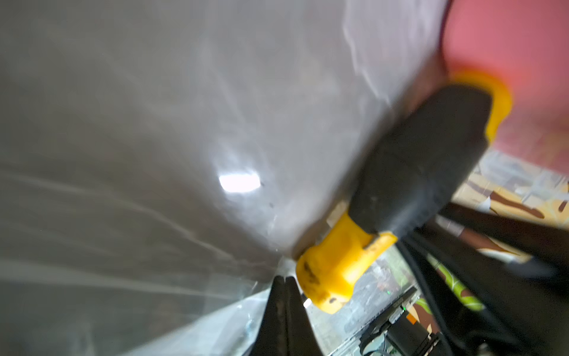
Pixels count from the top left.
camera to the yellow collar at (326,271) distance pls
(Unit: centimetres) 8.6 cm.
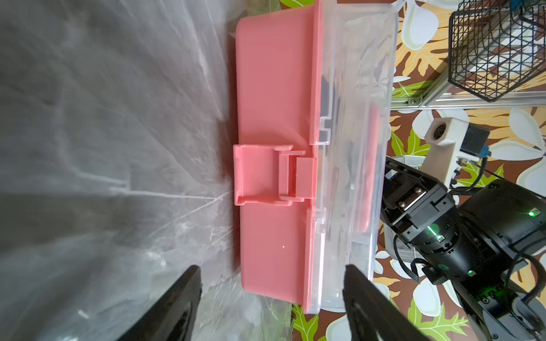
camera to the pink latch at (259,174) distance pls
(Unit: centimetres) 16.1 cm.
